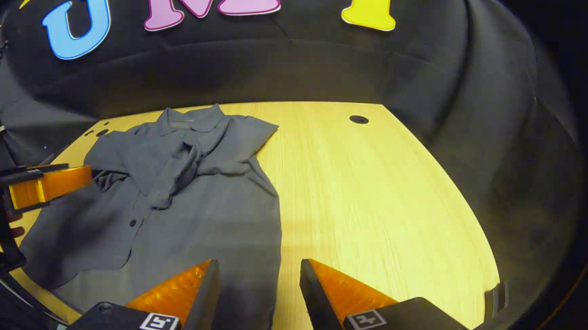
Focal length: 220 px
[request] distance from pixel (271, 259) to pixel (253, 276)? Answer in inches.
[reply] 1.4
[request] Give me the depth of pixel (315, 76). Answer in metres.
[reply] 0.616
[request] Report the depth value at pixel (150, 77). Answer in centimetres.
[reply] 52.3
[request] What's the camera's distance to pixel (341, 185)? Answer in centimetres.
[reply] 37.9
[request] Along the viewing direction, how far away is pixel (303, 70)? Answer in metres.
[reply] 0.596
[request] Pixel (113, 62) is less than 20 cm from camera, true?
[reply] no
